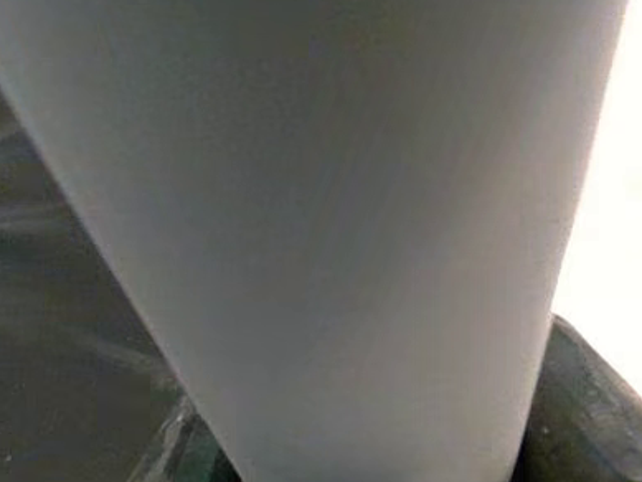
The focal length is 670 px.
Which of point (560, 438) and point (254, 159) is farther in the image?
point (560, 438)

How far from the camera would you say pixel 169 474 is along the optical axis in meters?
0.062

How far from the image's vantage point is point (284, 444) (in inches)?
2.22

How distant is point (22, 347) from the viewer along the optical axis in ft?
0.922

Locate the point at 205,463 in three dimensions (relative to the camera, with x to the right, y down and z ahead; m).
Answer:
(-0.011, 0.021, 0.062)

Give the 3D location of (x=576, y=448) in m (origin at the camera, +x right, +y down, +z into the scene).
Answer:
(0.023, 0.019, 0.061)

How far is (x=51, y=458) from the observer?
246 mm

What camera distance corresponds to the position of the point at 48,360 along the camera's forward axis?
27.7 cm

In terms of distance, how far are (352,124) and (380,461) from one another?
0.098ft

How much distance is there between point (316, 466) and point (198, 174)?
0.028 metres

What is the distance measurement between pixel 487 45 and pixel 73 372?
267 millimetres

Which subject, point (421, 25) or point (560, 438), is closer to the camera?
point (421, 25)

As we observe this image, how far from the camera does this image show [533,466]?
64mm

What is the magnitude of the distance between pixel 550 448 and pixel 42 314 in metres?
0.273

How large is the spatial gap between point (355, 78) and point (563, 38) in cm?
1.4

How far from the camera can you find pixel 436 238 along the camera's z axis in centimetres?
4.8

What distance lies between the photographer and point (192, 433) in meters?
0.065

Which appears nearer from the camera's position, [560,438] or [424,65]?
[424,65]

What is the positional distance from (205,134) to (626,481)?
0.047m

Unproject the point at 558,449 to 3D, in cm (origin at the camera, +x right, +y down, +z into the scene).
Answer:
(2.2, 1.9, 6.2)

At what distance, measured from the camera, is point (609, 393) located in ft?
0.209
